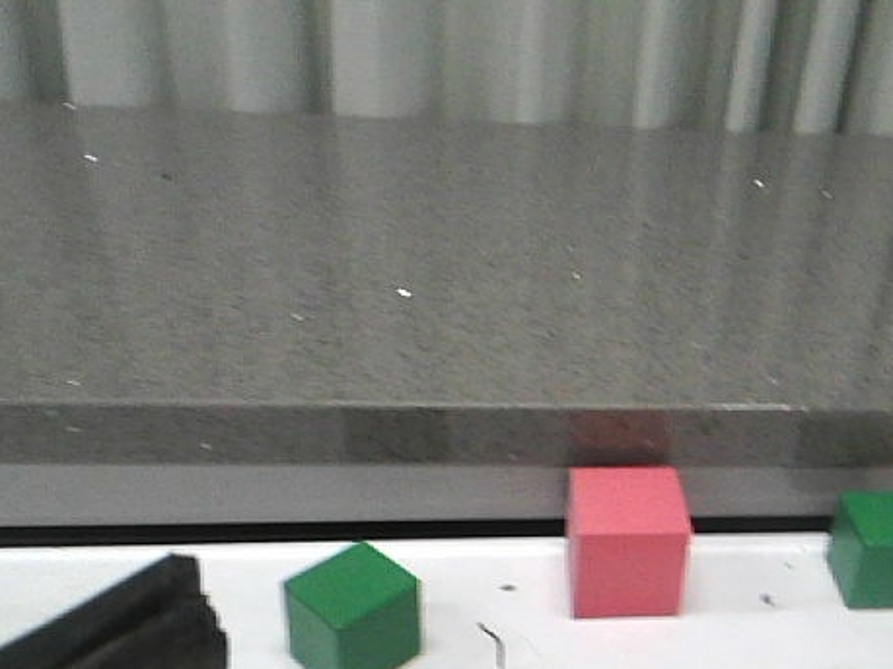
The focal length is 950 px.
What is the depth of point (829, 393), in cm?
55.3
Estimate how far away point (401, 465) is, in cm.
54.3
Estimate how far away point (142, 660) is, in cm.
8.2
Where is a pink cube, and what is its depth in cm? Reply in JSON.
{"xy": [631, 529], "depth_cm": 48.8}
